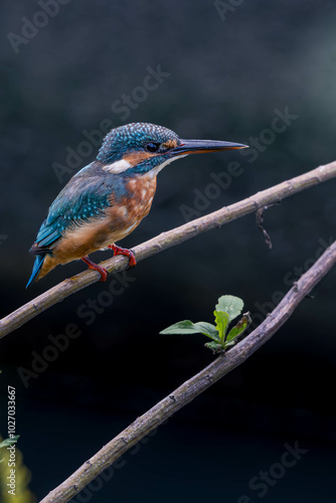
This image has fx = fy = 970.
* **depth to the kingfisher near (111, 195):** 0.488 metres
